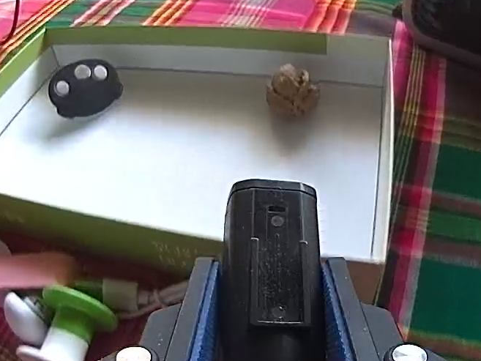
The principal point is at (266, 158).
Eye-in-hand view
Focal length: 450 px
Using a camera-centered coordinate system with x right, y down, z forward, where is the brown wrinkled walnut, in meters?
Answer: (0.016, -0.033, 0.235)
